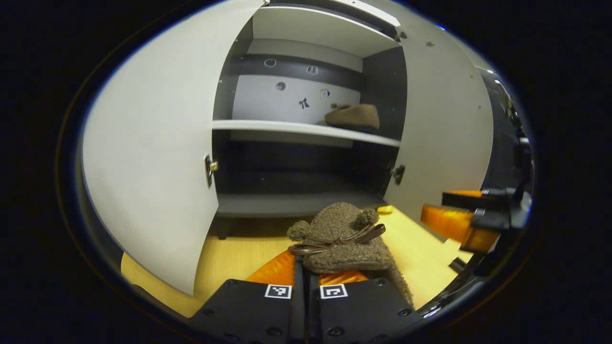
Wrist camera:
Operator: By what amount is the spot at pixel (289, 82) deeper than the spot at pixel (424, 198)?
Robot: about 0.184 m
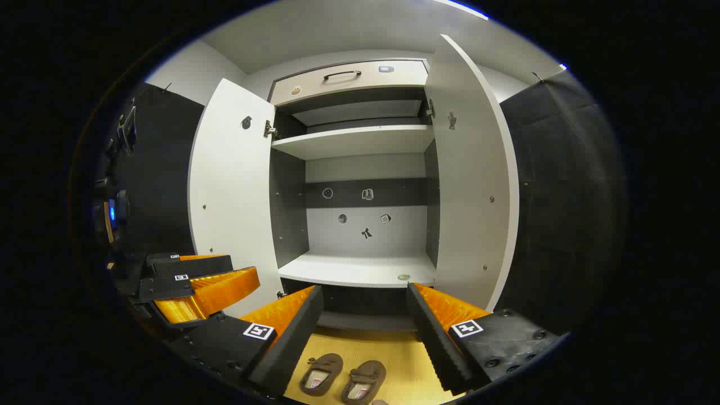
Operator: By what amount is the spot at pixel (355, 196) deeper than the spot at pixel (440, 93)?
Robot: about 0.407 m
